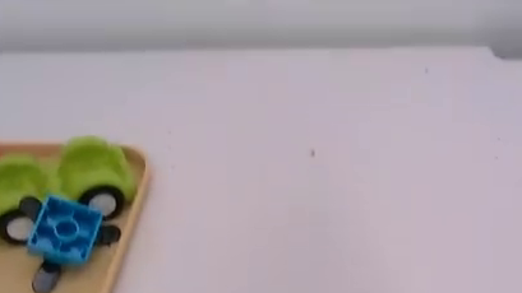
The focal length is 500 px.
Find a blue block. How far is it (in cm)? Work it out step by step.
Pixel: (65, 229)
Endpoints: (53, 262), (76, 202)
Size in the image = √((76 - 53)² + (262 - 202)²) = 64 px
Real size ≈ 3.6 cm
Distance = focal length × real size / size in the image = 500 × 3.6 / 64 = 28.1 cm
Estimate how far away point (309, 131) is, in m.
0.40
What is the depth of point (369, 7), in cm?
51.4
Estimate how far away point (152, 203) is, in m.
0.34
